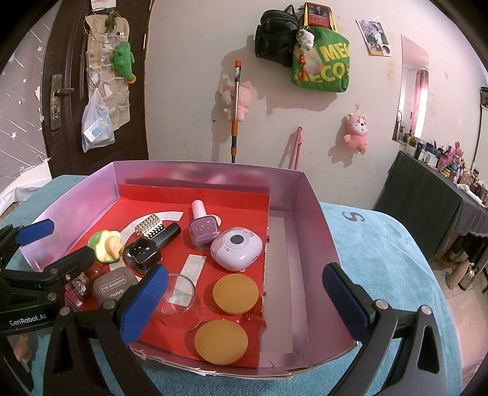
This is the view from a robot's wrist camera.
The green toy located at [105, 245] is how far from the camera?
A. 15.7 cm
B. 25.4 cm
A. 15.7 cm
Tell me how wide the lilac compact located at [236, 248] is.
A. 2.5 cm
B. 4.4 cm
B. 4.4 cm
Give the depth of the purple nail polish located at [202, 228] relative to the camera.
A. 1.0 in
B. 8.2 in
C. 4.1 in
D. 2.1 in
B. 8.2 in
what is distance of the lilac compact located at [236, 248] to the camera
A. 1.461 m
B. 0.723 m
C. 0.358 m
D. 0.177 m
D. 0.177 m
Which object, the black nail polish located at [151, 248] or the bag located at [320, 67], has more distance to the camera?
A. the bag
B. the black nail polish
A. the bag
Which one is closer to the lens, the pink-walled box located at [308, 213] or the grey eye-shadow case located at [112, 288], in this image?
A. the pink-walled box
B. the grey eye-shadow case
B. the grey eye-shadow case
